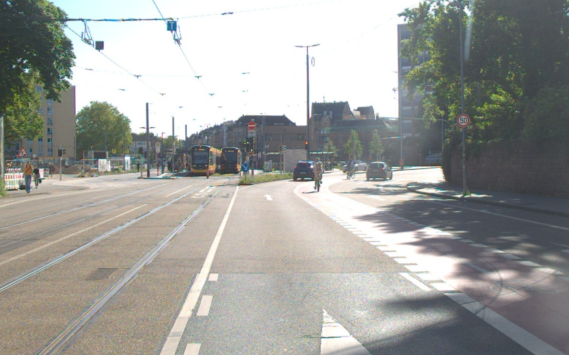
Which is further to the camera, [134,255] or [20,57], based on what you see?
[20,57]

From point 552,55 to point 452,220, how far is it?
1835 centimetres

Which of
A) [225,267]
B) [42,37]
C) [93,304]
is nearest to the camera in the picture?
[93,304]

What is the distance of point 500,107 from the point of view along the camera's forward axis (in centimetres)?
3612

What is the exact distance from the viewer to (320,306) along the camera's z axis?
22.9 feet

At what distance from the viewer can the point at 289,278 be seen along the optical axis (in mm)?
8635

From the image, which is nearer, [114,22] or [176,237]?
[176,237]

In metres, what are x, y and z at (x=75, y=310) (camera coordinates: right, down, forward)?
(-2.23, 1.35, 6.89)

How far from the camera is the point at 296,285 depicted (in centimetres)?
817

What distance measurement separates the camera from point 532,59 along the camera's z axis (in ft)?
104

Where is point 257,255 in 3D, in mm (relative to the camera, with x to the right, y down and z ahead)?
(-466, 1266, 10907)

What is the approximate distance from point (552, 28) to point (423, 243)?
76.9ft

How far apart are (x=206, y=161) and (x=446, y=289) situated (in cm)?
6685

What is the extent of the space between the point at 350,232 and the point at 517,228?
405 centimetres

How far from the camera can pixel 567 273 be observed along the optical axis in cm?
886

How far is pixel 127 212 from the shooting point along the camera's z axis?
68.0 ft

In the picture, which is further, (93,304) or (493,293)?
(493,293)

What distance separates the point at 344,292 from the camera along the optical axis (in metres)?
7.66

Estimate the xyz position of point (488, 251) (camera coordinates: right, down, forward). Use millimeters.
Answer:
(3544, 1222, 11019)

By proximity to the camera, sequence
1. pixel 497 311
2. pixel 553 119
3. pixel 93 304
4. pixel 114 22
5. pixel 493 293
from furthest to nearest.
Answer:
pixel 553 119, pixel 114 22, pixel 493 293, pixel 93 304, pixel 497 311

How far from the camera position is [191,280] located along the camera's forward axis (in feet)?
28.1

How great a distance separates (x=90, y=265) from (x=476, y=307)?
5943mm

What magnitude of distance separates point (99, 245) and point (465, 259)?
270 inches
